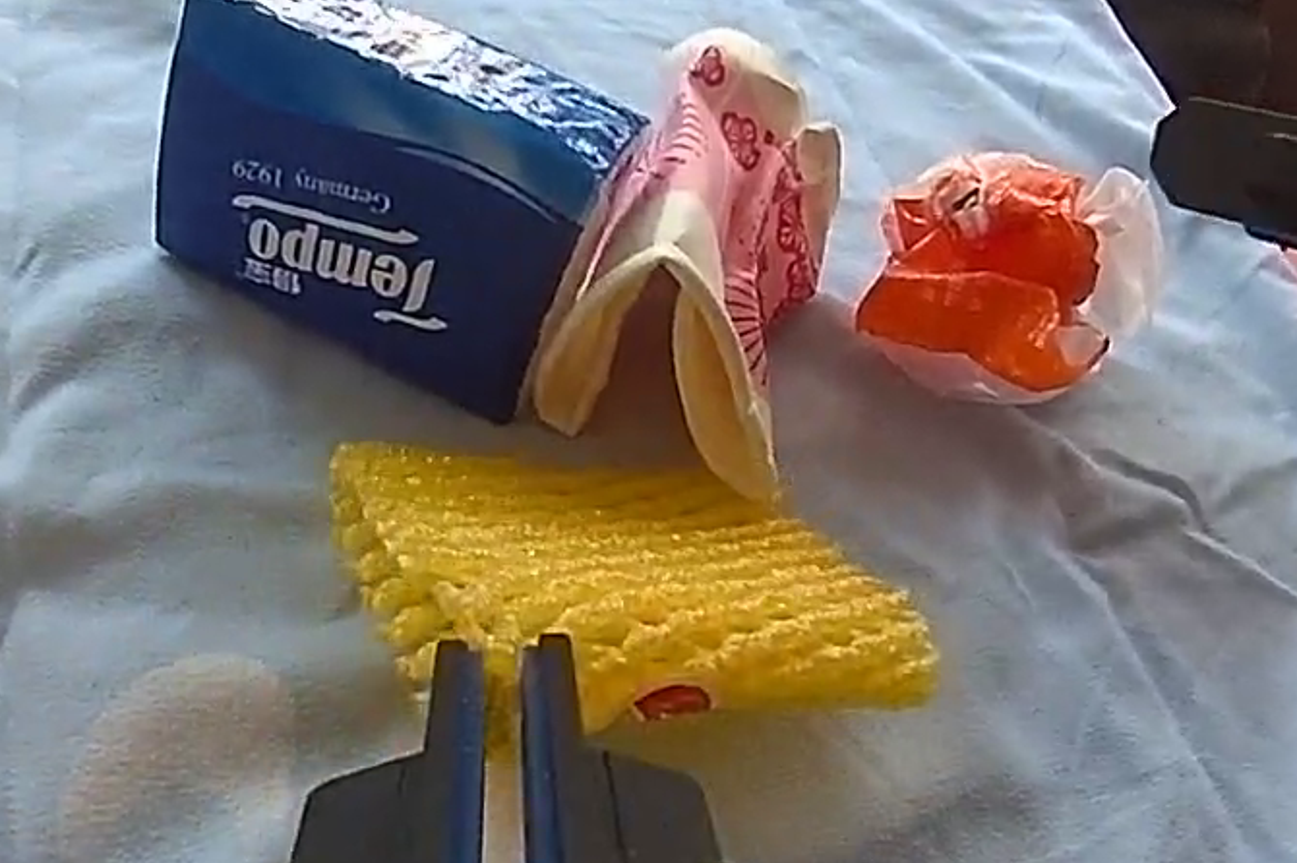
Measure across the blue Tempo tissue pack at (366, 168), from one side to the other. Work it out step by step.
True size ≈ 5.5 cm
Edges: (299, 323), (432, 20)
Size in the image = √((432 - 299)² + (323 - 20)²) = 331 px
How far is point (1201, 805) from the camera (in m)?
0.175
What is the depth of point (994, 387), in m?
0.220
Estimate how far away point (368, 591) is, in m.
0.159
